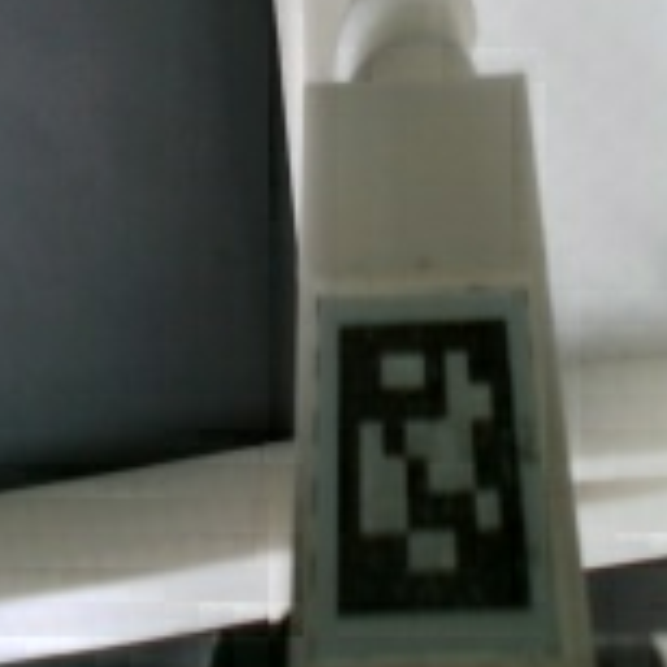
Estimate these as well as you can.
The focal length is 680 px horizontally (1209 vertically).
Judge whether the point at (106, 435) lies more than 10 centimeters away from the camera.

yes

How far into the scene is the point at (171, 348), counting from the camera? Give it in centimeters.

Approximately 24.6 centimeters.

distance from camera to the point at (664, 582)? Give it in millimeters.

Roughly 295 millimeters from the viewpoint.

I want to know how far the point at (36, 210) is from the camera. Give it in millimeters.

I'd estimate 224 millimeters.

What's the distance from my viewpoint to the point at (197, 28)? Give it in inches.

That's 7.8 inches.

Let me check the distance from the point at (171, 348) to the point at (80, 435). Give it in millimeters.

I'd say 44 millimeters.

